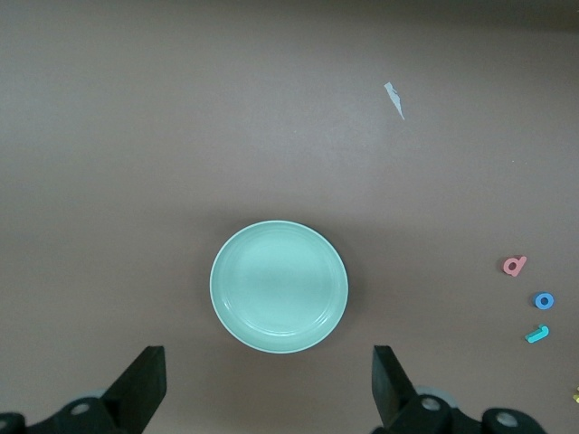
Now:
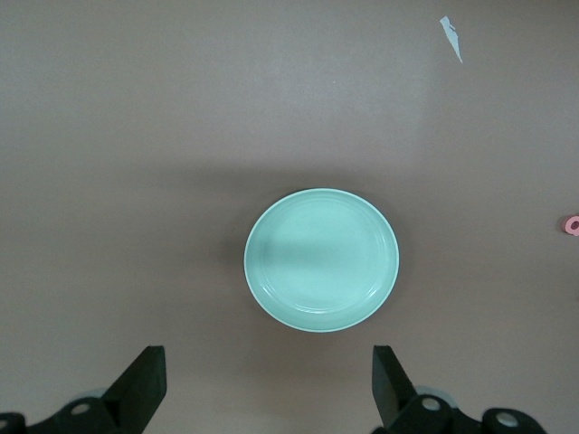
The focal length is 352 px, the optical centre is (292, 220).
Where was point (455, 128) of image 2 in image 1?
[400, 175]
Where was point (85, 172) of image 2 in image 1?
[81, 196]
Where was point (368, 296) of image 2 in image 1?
[322, 322]
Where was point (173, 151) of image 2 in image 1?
[156, 182]
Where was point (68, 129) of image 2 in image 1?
[71, 160]
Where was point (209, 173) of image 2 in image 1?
[186, 202]
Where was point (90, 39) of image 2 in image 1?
[97, 89]
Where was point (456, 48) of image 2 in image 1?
[398, 107]
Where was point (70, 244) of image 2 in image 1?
[61, 258]
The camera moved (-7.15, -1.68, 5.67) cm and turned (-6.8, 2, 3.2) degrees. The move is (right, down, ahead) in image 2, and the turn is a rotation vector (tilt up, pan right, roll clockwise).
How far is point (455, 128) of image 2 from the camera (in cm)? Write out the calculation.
Same point in image 1: (400, 175)
Lens distortion: small
With the camera's turn undone = (400, 175) rotated by (6.8, -2, -3.2) degrees = (385, 127)
Parallax in x = 385 - 455 = -70 px
Pixels from centre = 385 - 292 = 93 px
Depth = (focal length × move right - pixels from centre × move ahead) / parallax = (352 × (-7.15) - 93 × 5.67) / (-70) = (-2516.8 - 527.31) / (-70) = -3044.11 / (-70) = 43.5 cm
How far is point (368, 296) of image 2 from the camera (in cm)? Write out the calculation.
Same point in image 1: (322, 322)
Lens distortion: small
With the camera's turn undone = (322, 322) rotated by (6.8, -2, -3.2) degrees = (313, 276)
Parallax in x = 313 - 368 = -55 px
Pixels from centre = 313 - 292 = 21 px
Depth = (focal length × move right - pixels from centre × move ahead) / parallax = (352 × (-7.15) - 21 × 5.67) / (-55) = (-2516.8 - 119.07) / (-55) = -2635.87 / (-55) = 47.9 cm
